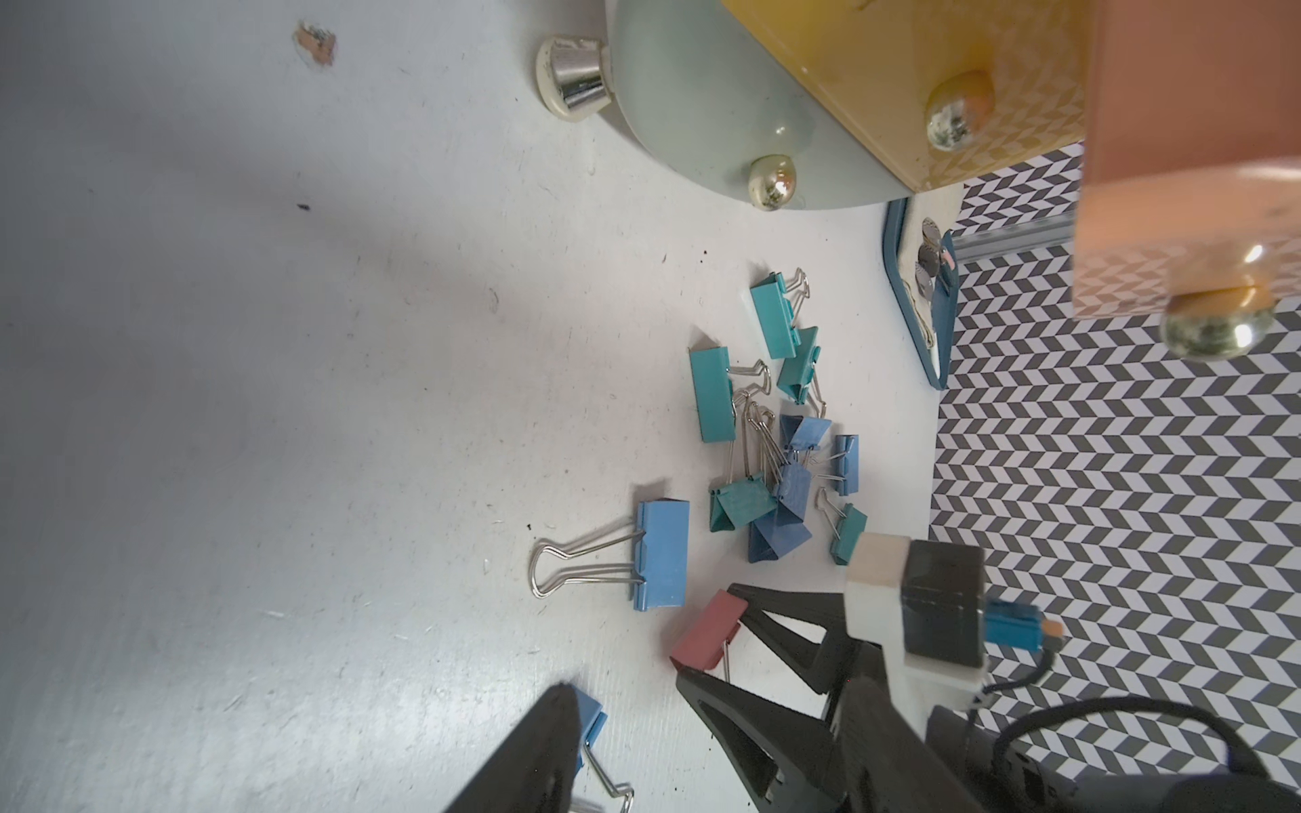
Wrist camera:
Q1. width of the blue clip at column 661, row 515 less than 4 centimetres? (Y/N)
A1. Y

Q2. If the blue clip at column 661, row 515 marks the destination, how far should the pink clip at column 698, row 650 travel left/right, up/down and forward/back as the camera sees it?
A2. 2 centimetres left, 7 centimetres up and 0 centimetres back

